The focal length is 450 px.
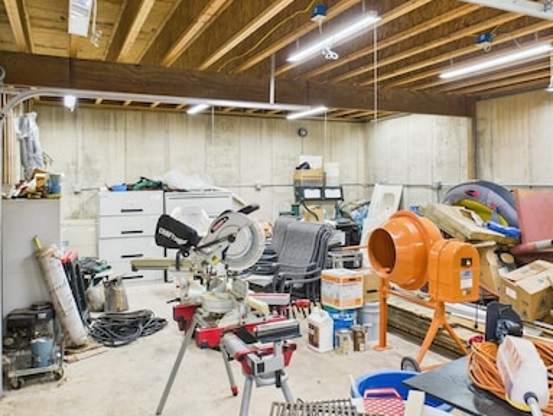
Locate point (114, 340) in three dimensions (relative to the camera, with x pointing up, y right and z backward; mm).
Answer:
(-1332, -1623, -4729)

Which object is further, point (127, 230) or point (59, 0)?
point (127, 230)

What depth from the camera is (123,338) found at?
15.6 ft

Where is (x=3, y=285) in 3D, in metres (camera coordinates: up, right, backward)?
(-0.64, -2.25, -3.93)

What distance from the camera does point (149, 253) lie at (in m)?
7.53

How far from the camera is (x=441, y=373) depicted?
183cm

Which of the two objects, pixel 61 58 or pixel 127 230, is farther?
pixel 127 230

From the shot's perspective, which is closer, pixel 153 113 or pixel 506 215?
pixel 506 215

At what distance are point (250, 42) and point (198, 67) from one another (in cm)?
70

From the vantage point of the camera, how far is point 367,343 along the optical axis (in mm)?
4379

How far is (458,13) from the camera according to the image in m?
3.45

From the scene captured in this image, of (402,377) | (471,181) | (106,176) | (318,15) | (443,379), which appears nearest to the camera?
(443,379)

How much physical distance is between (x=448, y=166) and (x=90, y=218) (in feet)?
20.4

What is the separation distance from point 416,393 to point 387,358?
261 centimetres

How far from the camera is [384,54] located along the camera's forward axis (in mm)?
4796

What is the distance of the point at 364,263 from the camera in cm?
580

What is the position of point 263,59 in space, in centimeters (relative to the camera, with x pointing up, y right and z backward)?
(169, -14, -517)

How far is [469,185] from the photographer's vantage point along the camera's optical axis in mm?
6299

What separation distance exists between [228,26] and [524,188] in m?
4.84

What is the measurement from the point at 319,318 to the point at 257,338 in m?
2.11

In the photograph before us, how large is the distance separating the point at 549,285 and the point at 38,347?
4.52 meters

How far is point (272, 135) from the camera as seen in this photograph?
363 inches

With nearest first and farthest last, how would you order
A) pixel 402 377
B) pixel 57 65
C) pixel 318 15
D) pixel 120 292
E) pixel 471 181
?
1. pixel 402 377
2. pixel 318 15
3. pixel 57 65
4. pixel 120 292
5. pixel 471 181
